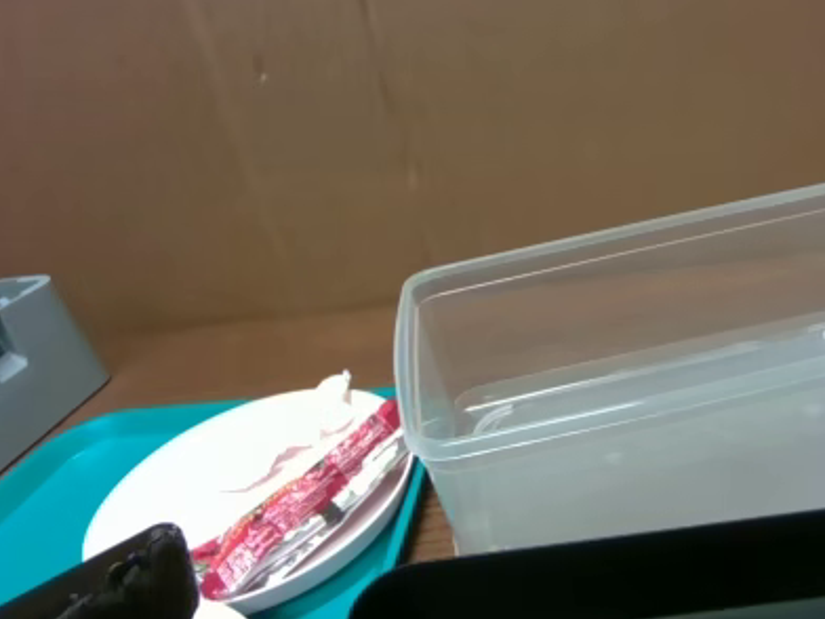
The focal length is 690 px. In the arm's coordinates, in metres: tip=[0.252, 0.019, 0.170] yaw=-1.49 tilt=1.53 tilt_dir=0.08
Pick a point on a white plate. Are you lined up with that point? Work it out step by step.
White plate: at (215, 460)
Spot straight below the gripper: below the picture
Error right in the picture ~ -0.228 m
Error up in the picture ~ 0.281 m
Picture right, in the arm's axes = (cos(yaw), sin(yaw)) = (cos(-1.49), sin(-1.49)) = (0.081, -0.997)
Picture up, in the arm's axes = (-sin(yaw), cos(yaw)) = (0.997, 0.081)
Move = error right * picture right + error up * picture up = -0.228 * (0.081, -0.997) + 0.281 * (0.997, 0.081) = (0.262, 0.250) m
Goal = tip + move = (0.252, 0.019) + (0.262, 0.250) = (0.514, 0.269) m
Distance to move = sqrt(0.262**2 + 0.250**2) = 0.362 m
Lined up (within 0.02 m)? 0.362 >= 0.02, so no
